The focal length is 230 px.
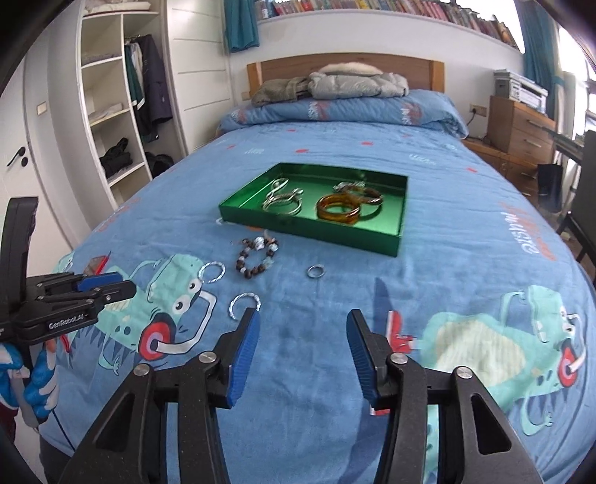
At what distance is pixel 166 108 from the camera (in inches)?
42.59

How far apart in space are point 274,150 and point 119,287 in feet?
2.274

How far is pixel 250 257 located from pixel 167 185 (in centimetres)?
53.5

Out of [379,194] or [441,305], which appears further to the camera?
[379,194]

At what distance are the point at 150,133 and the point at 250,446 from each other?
1653 mm

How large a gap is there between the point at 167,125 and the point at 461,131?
6.373ft

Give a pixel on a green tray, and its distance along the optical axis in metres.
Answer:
(308, 223), 0.315 metres

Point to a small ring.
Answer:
[316,271]

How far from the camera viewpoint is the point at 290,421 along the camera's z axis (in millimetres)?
158

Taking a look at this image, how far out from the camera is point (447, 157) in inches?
25.64

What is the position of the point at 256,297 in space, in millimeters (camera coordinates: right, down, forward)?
(-55, 51, 264)

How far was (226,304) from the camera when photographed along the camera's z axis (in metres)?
0.263

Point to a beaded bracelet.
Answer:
[257, 256]

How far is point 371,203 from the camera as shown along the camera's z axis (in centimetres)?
36.3

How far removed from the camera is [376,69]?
111.3 centimetres

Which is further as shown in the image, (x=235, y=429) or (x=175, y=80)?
(x=175, y=80)

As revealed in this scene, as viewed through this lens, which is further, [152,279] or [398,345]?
[152,279]

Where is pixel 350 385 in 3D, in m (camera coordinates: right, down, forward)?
(0.042, 0.116, 0.177)

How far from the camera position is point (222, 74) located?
1438mm

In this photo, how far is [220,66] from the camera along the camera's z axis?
1382 mm
